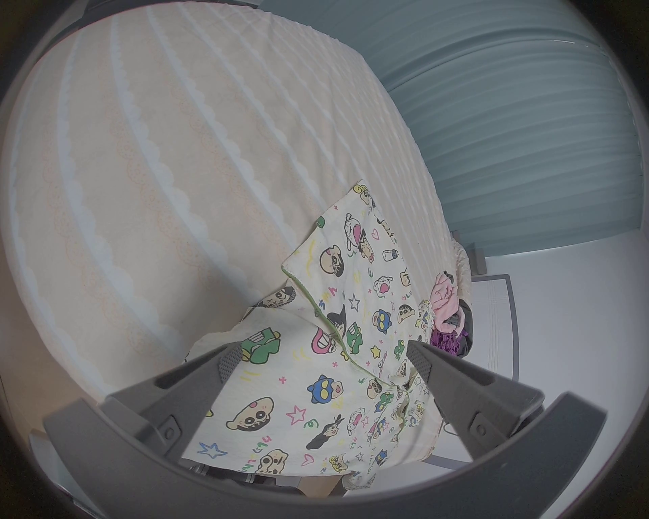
* **direct distance the spot at pixel (307,348)–the spot at pixel (437,171) (inches):** 62.3
* **the spot at pixel (478,236) or the spot at pixel (427,283) in front:** spot at pixel (427,283)
* **the spot at pixel (312,229) z distance from camera (inches):** 8.8
* **lens-to-spot at pixel (223,220) distance (inches):** 5.9
* **the spot at pixel (307,348) distance to camera (inches):** 7.2
* **less depth (the spot at pixel (437,171) vs the spot at pixel (415,324)):** spot at pixel (415,324)
